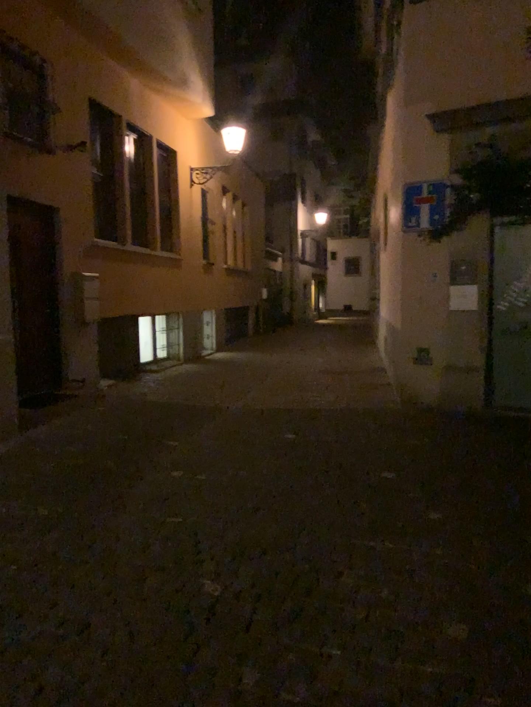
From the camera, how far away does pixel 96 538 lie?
3521mm

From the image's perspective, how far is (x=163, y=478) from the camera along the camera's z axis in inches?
181

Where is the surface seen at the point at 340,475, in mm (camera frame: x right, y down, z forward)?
(587, 1002, 4547)

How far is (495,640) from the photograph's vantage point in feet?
8.19

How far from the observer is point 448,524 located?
142 inches

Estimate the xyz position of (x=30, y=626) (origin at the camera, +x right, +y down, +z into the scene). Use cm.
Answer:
(-104, 126, 262)

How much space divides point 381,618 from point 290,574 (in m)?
0.56

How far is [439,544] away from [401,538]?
22 centimetres

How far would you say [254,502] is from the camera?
4051 mm

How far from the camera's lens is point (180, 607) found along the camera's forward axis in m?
2.80

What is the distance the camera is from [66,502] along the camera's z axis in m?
4.06

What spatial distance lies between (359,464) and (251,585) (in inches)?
78.8

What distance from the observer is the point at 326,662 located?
240 centimetres

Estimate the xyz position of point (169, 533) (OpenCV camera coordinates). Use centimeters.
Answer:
(-58, 115, 359)

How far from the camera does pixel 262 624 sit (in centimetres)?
266
